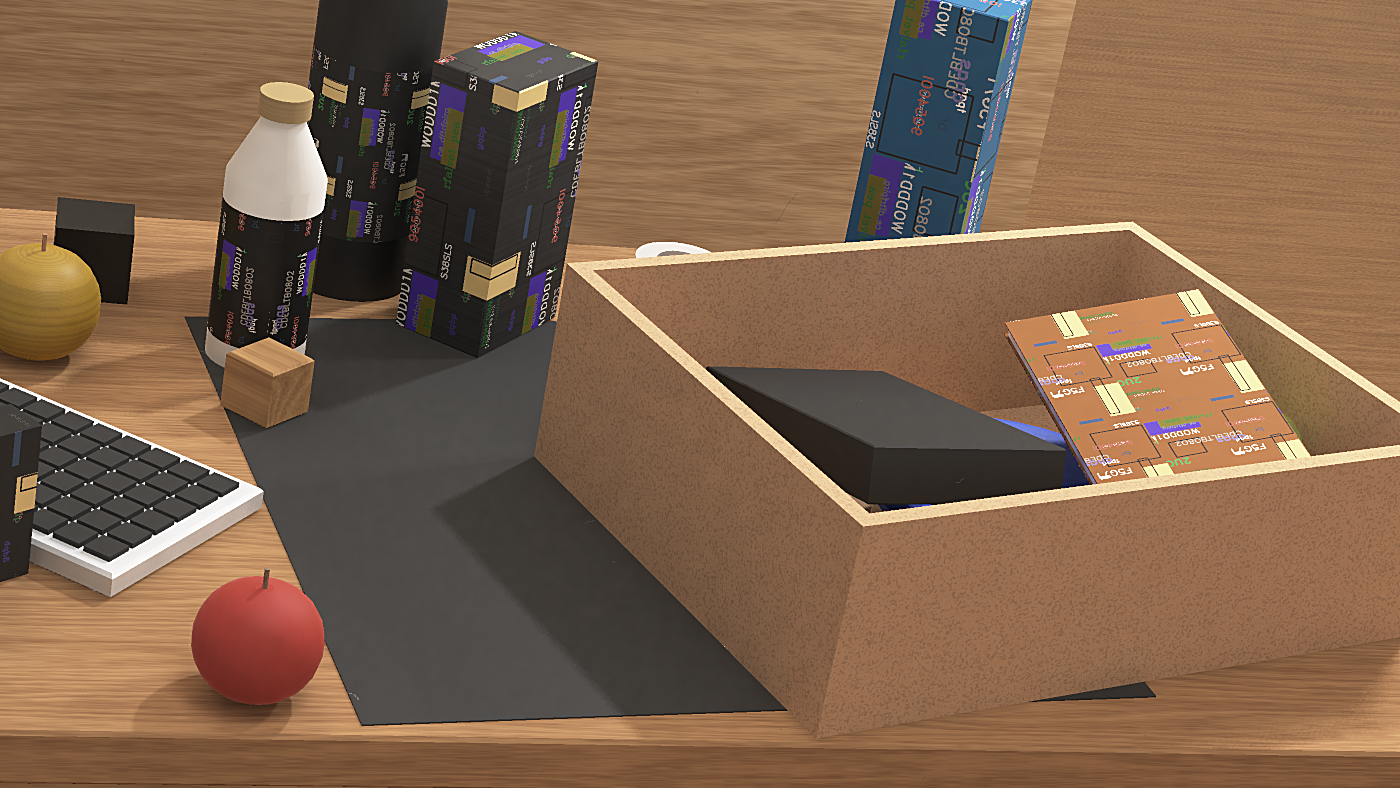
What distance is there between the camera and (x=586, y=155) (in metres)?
2.263

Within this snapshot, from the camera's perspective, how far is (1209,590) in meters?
1.641

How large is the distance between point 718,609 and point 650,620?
0.037 metres

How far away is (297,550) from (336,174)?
1.089 ft

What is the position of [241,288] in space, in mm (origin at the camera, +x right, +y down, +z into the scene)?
(-260, -60, 1769)

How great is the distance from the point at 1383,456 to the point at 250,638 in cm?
61.9

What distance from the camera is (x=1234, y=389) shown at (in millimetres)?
1735

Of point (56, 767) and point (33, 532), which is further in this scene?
point (33, 532)

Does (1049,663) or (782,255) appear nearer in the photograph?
(1049,663)

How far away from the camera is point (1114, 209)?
16.179 feet

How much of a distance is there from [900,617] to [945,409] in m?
0.177

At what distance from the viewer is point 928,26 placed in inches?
77.24

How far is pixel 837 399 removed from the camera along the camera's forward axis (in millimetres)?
1667

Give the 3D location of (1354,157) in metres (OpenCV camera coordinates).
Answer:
(1.125, -0.406, 5.363)

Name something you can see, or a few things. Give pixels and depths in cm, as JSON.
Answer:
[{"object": "block", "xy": [99, 241], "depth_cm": 182.6}, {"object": "box", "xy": [495, 191], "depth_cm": 181.9}]

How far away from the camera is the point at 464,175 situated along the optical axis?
1826mm

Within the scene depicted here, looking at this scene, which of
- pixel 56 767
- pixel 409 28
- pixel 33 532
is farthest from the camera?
pixel 409 28

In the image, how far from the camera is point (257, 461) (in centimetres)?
169.7
